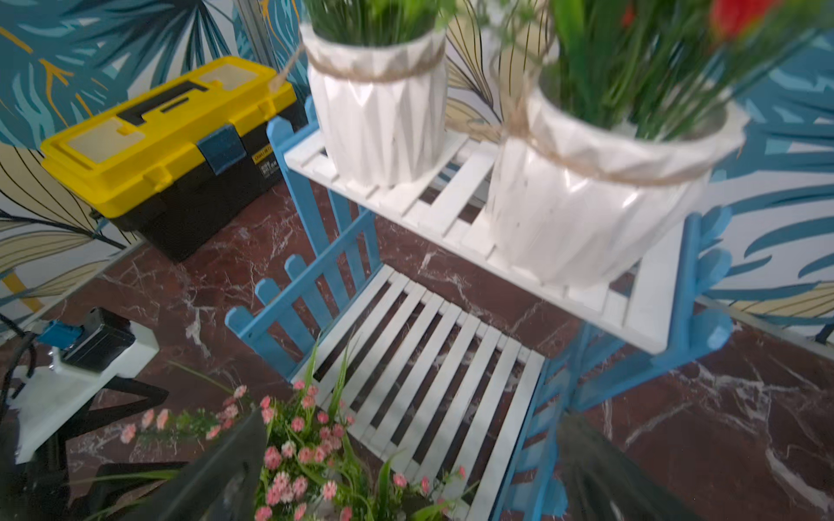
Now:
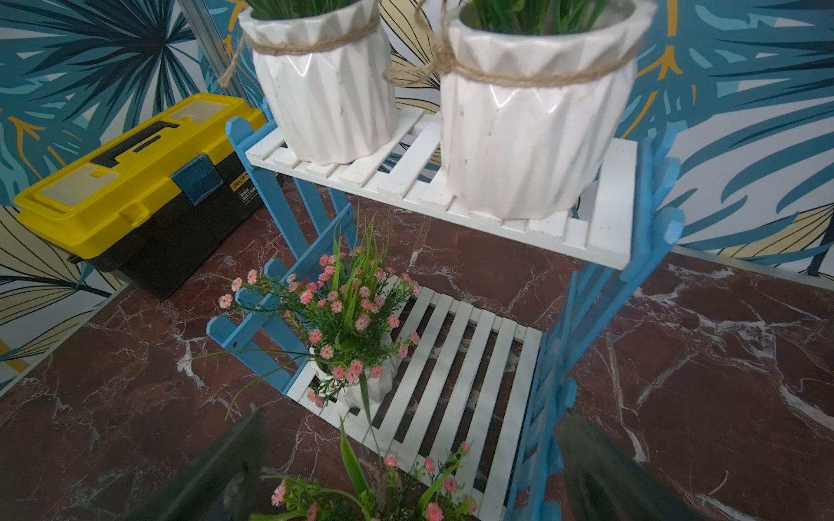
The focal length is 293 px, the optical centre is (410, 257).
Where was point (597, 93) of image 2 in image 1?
[671, 199]
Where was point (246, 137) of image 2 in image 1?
[285, 139]
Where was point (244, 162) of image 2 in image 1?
[280, 161]
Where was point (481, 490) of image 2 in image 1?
[468, 503]
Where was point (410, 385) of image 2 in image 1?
[411, 390]
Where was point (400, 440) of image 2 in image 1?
[396, 443]
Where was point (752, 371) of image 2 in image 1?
[742, 430]
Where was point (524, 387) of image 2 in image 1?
[520, 410]
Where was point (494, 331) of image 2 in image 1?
[498, 349]
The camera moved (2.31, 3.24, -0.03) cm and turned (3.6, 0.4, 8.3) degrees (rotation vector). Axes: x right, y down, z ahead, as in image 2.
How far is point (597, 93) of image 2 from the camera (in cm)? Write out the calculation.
Match in image 1: (671, 199)
Lens distortion: small, but non-square pixels can throw off triangulation
Depth ≈ 11.7 cm
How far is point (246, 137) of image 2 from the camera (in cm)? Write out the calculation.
Match in image 1: (285, 139)
Lens distortion: small
With the camera's turn undone = (285, 139) rotated by (-3.6, -0.4, -8.3) degrees = (271, 178)
Disparity in y = 178 - 137 = 41 px
Pixels from centre = 178 - 257 = -79 px
Depth = (focal length × move down - pixels from centre × move ahead) / disparity = (293 × 3.24 - (-79) × (-0.03)) / 41 = (949.32 - 2.37) / 41 = 946.95 / 41 = 23.1 cm
